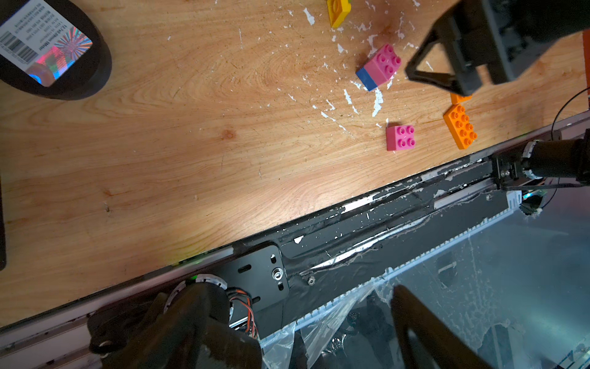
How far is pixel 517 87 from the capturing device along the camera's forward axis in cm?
38.0

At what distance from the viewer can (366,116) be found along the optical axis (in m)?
0.29

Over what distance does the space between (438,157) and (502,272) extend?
0.859 feet

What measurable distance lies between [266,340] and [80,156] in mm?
281

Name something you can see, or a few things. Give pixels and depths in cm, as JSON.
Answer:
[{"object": "single pink brick", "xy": [400, 137], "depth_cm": 28.5}]

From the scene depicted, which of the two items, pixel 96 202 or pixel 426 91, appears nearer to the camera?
pixel 96 202

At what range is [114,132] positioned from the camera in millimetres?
208

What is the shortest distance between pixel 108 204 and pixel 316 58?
0.28 meters

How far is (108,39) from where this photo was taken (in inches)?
8.01

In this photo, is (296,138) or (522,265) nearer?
(296,138)

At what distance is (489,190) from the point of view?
36.9 centimetres

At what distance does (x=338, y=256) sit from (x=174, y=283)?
20.3 centimetres

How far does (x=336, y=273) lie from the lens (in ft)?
0.94

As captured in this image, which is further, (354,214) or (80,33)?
(354,214)

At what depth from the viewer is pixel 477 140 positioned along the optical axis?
35.5 centimetres

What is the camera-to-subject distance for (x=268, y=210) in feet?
0.84

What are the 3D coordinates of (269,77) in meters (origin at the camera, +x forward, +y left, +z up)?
(0.250, 0.035, 0.114)

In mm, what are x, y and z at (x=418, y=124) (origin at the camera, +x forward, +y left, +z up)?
(318, -185, 78)
